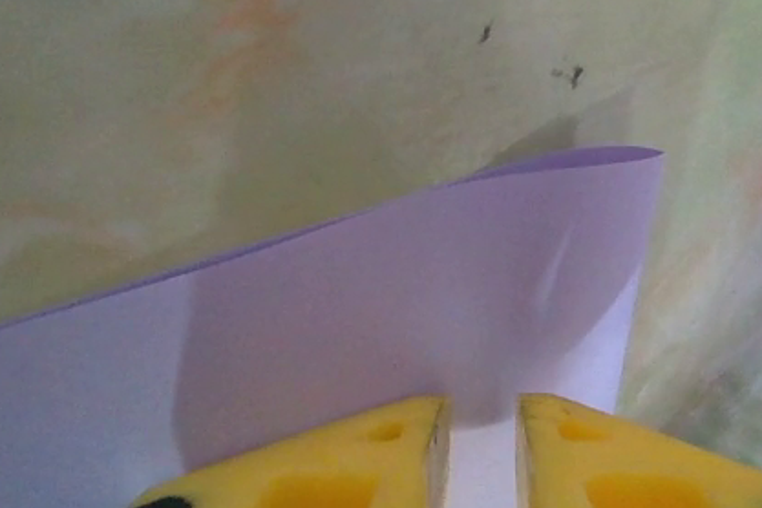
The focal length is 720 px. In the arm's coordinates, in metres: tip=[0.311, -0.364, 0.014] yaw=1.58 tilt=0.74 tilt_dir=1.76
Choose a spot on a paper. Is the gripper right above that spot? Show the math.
Paper: pixel (483, 287)
Spot straight below the gripper: (477, 382)
Offset right in the image: about -0.001 m
Offset up in the image: about 0.016 m
Image right, in the arm's axes = (cos(yaw), sin(yaw)) = (cos(1.58), sin(1.58)) = (-0.009, 1.000)
Image up, in the arm's axes = (-sin(yaw), cos(yaw)) = (-1.000, -0.009)
Move = offset right * image right + offset up * image up = -0.001 * (-0.009, 1.000) + 0.016 * (-1.000, -0.009) = (-0.016, -0.001) m
Target = tip + move = (0.311, -0.364) + (-0.016, -0.001) = (0.295, -0.365) m
Distance to move = sqrt((-0.016)^2 + (-0.001)^2) = 0.016 m
Lined up (within 0.02 m)? 0.016 < 0.02, so yes
